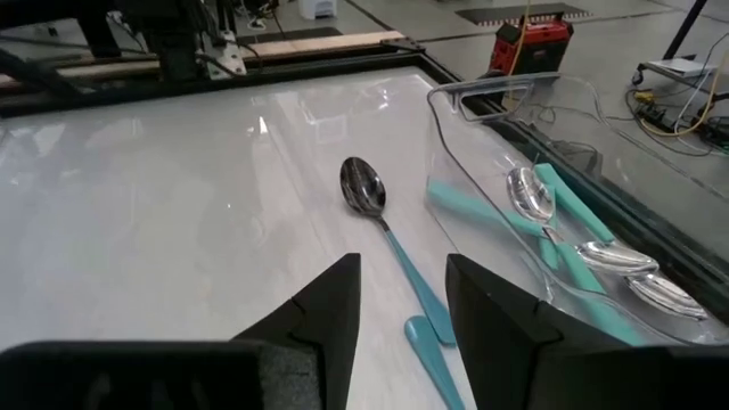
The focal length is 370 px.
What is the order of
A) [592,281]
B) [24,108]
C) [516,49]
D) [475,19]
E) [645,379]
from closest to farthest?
[645,379] → [592,281] → [24,108] → [516,49] → [475,19]

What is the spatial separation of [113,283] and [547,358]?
32.7cm

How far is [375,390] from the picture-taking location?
0.24 metres

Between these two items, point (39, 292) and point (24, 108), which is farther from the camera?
point (24, 108)

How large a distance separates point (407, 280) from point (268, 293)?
4.41 inches

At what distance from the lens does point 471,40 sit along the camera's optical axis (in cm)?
303.8

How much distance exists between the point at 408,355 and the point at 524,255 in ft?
0.47

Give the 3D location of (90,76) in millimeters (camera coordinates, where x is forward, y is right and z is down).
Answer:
(500, -380, -180)

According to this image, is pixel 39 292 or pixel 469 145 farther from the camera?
pixel 469 145

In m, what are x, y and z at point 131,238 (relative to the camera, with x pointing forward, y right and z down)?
(0.323, -0.208, 0.027)

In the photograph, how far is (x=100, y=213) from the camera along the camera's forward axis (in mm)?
343

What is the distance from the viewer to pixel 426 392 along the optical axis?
239 millimetres

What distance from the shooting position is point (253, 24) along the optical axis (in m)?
3.15

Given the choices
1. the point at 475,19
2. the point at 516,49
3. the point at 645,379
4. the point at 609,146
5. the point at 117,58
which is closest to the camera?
the point at 645,379

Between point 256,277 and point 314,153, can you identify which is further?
point 314,153

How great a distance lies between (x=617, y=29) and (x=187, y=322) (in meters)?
4.37

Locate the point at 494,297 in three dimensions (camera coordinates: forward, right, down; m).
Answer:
(0.076, 0.026, 0.019)

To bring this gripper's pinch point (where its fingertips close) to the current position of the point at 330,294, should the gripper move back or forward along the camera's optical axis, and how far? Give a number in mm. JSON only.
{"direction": "back", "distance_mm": 32}

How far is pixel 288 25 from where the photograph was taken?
3165mm

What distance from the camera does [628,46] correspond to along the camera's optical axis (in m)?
3.08

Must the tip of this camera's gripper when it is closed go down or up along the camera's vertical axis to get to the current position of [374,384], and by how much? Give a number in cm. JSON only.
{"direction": "down", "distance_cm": 9.7}

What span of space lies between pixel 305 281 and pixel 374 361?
0.09 meters

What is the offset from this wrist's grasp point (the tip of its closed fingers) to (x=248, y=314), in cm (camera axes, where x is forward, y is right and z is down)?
(16.5, -9.9, 6.1)

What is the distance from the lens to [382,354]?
0.841 ft

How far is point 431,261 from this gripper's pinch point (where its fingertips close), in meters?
0.22

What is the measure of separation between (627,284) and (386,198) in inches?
8.68

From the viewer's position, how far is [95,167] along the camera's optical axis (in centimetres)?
39.2
